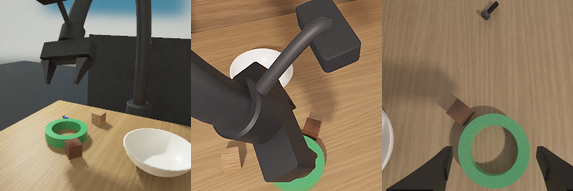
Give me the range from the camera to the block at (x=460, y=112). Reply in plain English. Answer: 31cm, roughly.
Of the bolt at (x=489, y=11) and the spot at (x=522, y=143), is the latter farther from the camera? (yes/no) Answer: No
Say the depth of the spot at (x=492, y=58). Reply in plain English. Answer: Looks like 35cm.
